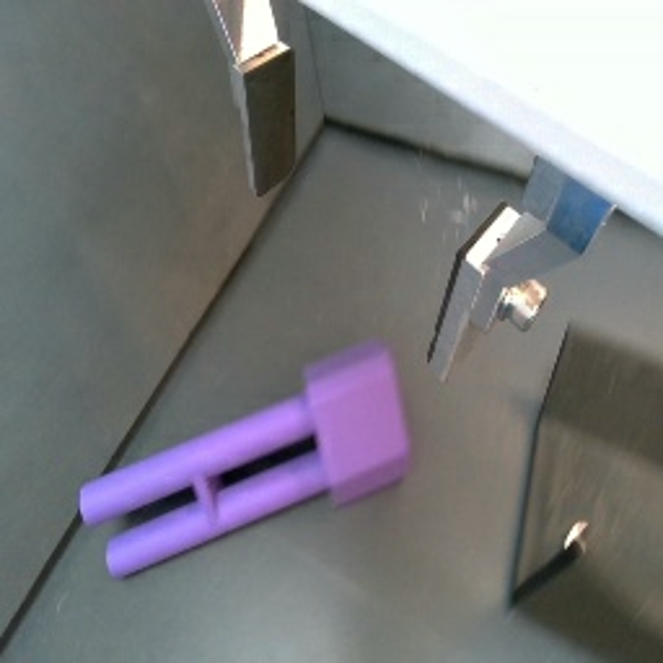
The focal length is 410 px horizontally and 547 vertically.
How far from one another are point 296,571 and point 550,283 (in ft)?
0.688

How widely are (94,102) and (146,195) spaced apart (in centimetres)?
4.7

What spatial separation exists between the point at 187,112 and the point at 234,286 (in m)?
0.092

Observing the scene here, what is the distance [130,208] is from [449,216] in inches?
8.55

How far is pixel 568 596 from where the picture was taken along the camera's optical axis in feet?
0.491

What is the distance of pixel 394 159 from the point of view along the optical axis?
33.4 cm

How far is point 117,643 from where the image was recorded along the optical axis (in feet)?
0.622

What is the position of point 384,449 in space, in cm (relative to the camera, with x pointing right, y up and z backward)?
(2.9, -4.1, -19.1)

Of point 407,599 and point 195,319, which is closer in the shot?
point 407,599

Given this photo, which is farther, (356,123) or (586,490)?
(356,123)

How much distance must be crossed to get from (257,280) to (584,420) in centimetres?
20.6

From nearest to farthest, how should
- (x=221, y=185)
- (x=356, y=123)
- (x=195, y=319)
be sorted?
1. (x=195, y=319)
2. (x=221, y=185)
3. (x=356, y=123)

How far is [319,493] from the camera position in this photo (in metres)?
0.215

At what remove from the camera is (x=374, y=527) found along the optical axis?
20.5cm

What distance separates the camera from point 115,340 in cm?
23.0

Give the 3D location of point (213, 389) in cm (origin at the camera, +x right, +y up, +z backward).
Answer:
(-6.7, -2.6, -24.8)

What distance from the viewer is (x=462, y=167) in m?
0.324

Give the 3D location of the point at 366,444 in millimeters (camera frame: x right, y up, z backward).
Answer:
(20, -39, -190)

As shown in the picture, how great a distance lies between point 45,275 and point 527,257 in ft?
0.743

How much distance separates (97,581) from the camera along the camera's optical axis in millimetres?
203

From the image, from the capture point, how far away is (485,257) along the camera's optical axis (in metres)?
0.110

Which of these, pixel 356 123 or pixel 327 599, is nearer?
pixel 327 599

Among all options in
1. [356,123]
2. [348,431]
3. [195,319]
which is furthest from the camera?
[356,123]
